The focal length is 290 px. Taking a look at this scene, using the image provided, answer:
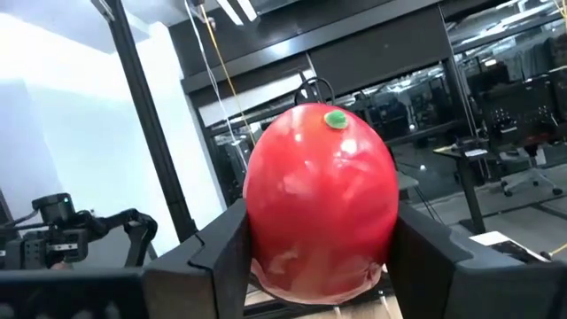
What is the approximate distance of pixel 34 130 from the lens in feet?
7.587

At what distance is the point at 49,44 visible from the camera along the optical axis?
2576 mm

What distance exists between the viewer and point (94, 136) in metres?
2.703

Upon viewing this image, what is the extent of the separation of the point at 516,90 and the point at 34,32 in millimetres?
3914

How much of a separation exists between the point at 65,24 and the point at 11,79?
82.7 cm

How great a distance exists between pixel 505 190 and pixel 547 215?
2.202 feet

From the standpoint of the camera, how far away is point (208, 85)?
364.6cm

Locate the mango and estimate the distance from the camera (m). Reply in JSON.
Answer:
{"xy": [321, 204], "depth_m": 0.078}

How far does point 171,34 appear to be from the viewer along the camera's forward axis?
11.988 feet

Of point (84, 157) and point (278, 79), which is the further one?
point (278, 79)

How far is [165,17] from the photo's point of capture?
349.1 cm

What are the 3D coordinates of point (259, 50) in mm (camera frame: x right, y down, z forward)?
(-366, -1325, 3496)

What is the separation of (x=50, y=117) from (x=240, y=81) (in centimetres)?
197.1

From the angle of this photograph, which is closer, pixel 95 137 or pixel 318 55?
pixel 95 137

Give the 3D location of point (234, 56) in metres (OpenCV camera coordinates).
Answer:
(-0.681, -1.283, 3.558)

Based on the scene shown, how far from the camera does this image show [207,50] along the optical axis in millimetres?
3600

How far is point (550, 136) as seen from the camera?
1.974 meters

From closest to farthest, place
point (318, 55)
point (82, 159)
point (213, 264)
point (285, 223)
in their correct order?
point (213, 264) → point (285, 223) → point (82, 159) → point (318, 55)
